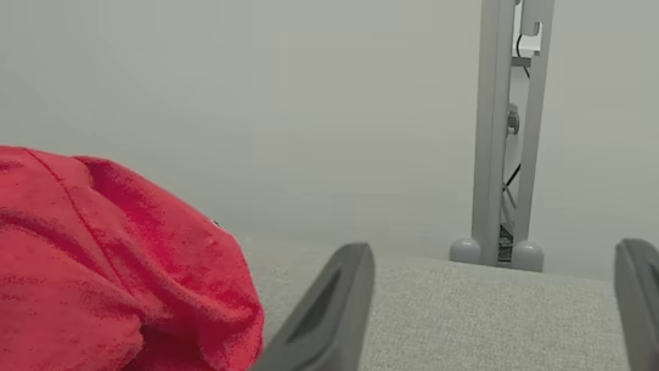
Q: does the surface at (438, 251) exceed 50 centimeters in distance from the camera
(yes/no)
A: yes
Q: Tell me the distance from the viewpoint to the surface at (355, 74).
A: approx. 68.6 centimeters
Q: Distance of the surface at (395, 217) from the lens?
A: approx. 73.9 centimeters
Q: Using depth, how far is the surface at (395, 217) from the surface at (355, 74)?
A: approx. 17.8 centimeters
